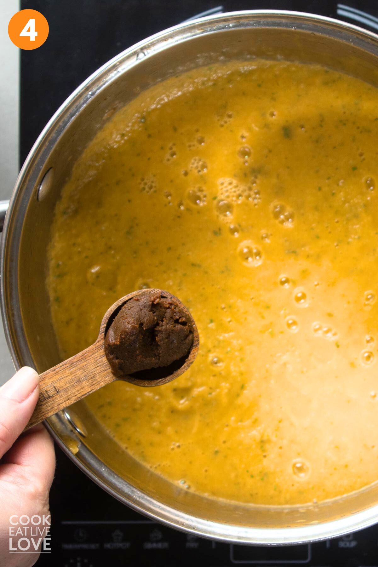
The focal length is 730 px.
How far away does the wooden measuring spoon sit from the point where this was shot?
Answer:
around 353 mm
